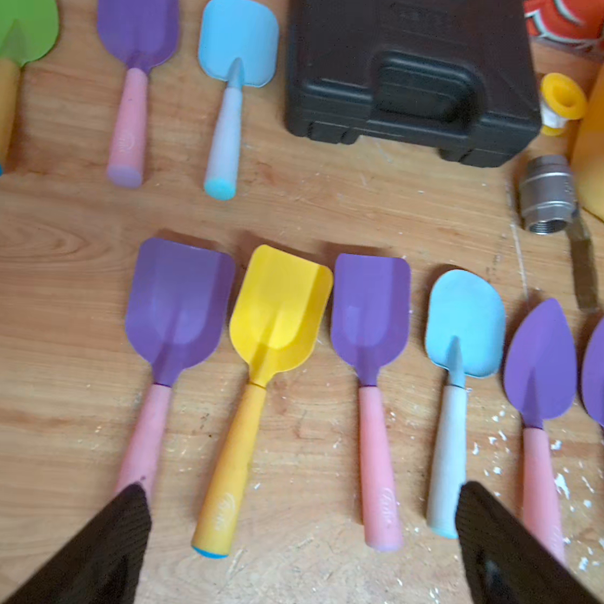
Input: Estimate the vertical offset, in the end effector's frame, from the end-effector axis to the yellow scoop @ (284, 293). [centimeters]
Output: down by 4.3 cm
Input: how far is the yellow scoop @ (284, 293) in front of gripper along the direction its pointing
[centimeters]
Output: 20.0 cm
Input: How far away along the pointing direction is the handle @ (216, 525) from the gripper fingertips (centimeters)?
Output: 8.2 cm
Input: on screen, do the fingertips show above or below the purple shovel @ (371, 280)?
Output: below
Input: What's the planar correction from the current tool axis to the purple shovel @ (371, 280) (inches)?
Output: right by 2.3 in, then down by 1.5 in
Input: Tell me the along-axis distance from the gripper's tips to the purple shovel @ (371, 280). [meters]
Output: 0.212 m
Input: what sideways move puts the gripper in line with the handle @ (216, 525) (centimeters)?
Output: left by 5.3 cm
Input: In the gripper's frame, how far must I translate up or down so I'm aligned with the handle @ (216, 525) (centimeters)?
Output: down by 13.9 cm
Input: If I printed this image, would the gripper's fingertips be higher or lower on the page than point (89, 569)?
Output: higher
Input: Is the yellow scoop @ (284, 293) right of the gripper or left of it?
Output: left
